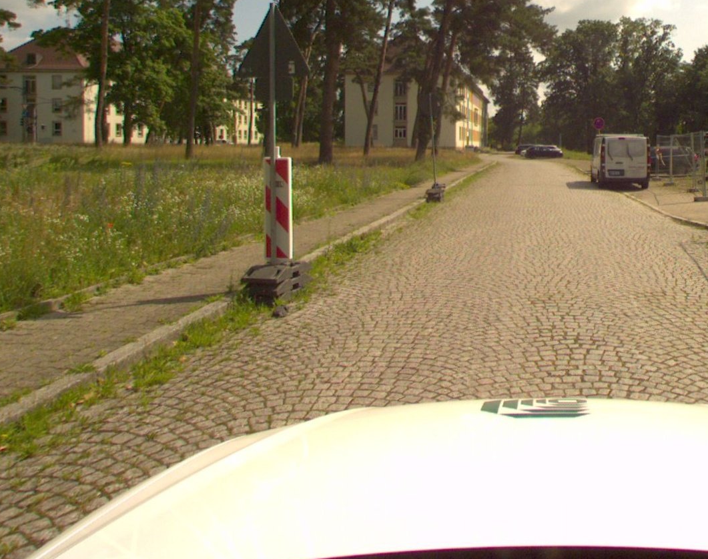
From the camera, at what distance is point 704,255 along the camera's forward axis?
27.4 ft

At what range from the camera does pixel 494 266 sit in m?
8.23

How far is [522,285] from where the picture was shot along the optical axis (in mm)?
6932

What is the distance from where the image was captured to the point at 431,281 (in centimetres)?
753

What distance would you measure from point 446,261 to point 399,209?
20.6ft

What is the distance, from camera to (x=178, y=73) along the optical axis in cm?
6762

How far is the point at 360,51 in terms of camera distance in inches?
1168

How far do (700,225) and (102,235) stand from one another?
33.0ft

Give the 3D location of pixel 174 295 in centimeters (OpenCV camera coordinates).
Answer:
(-161, 9, 702)

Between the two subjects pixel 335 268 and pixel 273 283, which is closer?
pixel 273 283

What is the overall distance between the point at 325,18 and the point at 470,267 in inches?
936

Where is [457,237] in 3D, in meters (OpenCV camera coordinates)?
(1.74, -0.65, 10.79)

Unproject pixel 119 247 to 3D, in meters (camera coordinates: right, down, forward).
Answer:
(-2.31, -0.39, 7.66)

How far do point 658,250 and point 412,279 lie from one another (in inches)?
154

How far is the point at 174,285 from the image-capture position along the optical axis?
743 cm

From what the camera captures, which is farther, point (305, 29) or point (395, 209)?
point (305, 29)

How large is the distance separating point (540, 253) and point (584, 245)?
1.06 m

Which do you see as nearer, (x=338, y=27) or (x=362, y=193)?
(x=362, y=193)

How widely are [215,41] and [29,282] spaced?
75819mm

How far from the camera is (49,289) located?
272 inches

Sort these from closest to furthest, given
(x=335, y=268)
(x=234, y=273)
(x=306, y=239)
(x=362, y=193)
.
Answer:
(x=234, y=273)
(x=335, y=268)
(x=306, y=239)
(x=362, y=193)

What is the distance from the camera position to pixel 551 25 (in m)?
42.5

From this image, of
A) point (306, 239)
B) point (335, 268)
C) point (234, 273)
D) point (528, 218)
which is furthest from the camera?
point (528, 218)
